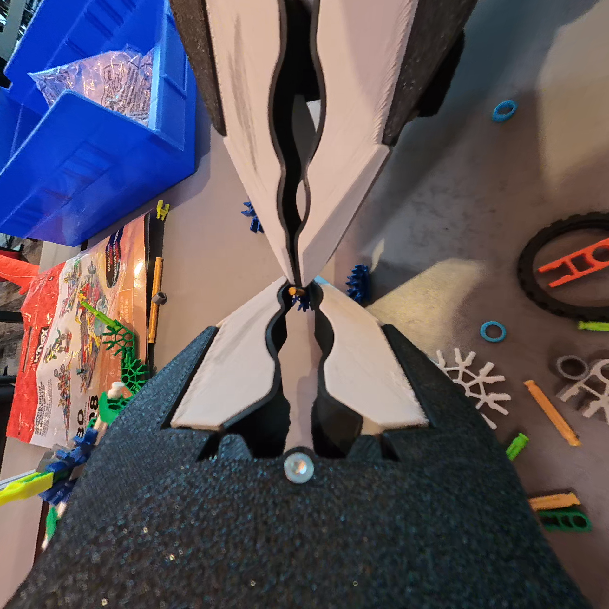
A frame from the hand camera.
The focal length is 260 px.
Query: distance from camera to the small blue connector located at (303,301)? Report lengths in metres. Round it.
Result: 0.14 m
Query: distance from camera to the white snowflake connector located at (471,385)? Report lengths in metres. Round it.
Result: 0.12 m
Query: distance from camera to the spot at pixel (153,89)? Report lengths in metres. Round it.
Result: 0.22 m
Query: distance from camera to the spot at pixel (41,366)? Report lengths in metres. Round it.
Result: 0.34 m
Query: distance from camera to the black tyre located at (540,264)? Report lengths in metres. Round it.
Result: 0.12 m
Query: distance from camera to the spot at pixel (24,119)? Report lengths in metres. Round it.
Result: 0.36 m
